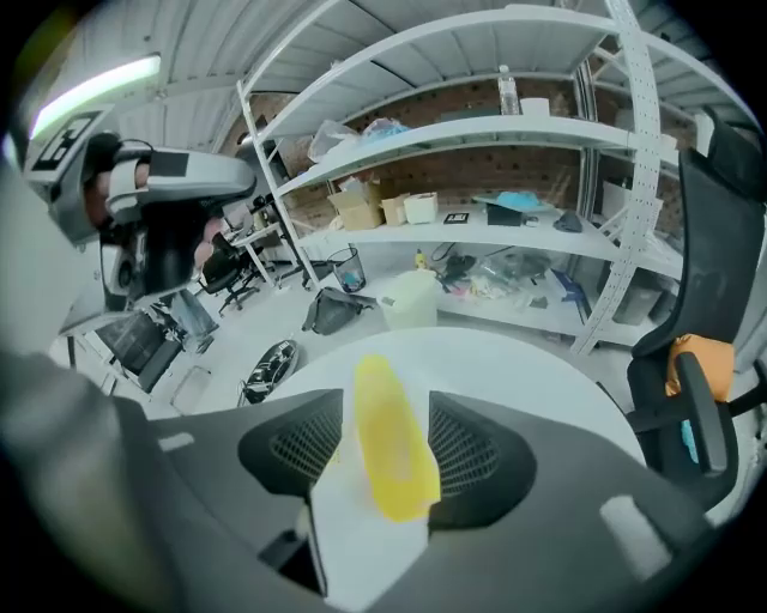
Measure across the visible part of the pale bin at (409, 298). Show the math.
Real size: about 27.2 cm
Opposite edges: (378, 302), (436, 297)
Apparent size = sqrt((436 - 378)^2 + (302 - 297)^2) = 58 px
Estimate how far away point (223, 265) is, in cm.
192.2
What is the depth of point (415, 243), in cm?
145.8
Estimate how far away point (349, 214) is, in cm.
96.0
